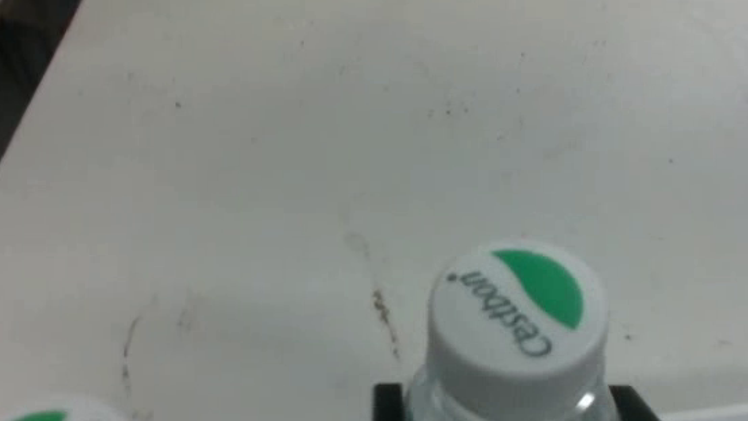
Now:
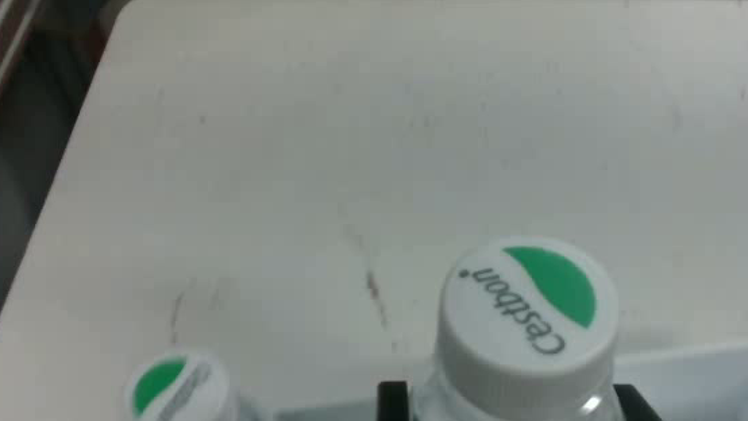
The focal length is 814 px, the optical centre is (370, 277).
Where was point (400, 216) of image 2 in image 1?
[415, 220]
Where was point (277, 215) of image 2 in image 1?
[264, 218]
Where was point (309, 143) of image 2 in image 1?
[305, 134]
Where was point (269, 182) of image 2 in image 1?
[255, 179]
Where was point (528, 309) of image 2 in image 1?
moved
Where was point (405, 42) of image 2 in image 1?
[420, 19]
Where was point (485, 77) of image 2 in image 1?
[516, 58]
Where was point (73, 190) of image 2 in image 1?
[18, 188]
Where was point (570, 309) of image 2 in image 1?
moved
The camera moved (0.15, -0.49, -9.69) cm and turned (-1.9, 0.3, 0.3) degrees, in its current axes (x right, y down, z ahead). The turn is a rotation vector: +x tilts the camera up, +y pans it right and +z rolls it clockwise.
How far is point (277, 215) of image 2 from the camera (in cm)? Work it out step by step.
In image 1: (264, 218)
Lens distortion: small
With the camera's turn undone = (264, 218) rotated by (1.9, -0.3, -0.3) degrees = (259, 191)
Parallax in y = 191 - 215 = -24 px
Pixels from centre = 191 - 277 = -86 px
Depth = (focal length * move down - pixels from centre * move ahead) / parallax = (814 * (-0.49) - (-86) * (-9.69)) / (-24) = (-398.86 - 833.34) / (-24) = -1232.2 / (-24) = 51.3 cm
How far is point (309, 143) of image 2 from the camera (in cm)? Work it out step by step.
In image 1: (305, 134)
Lens distortion: small
With the camera's turn undone = (305, 134) rotated by (1.9, -0.3, -0.3) degrees = (299, 106)
Parallax in y = 106 - 143 = -37 px
Pixels from centre = 106 - 277 = -171 px
Depth = (focal length * move down - pixels from centre * move ahead) / parallax = (814 * (-0.49) - (-171) * (-9.69)) / (-37) = (-398.86 - 1656.99) / (-37) = -2055.85 / (-37) = 55.6 cm
